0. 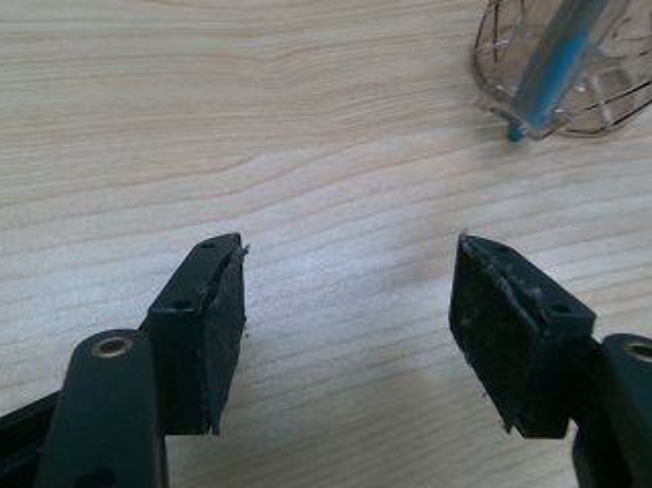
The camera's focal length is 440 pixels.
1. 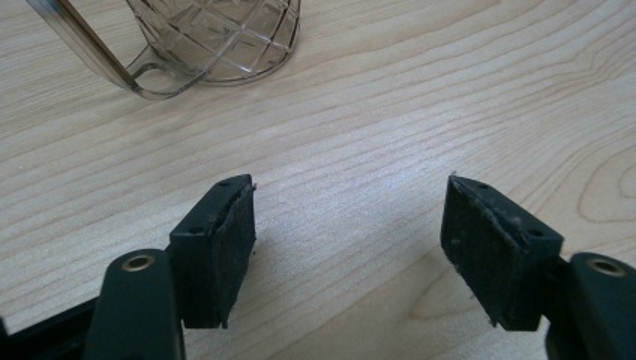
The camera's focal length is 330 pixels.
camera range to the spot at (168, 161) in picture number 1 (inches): 4.9
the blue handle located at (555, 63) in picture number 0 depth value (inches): 5.1
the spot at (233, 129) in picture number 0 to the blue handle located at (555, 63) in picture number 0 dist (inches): 4.0
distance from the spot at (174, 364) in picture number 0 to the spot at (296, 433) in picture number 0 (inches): 1.8
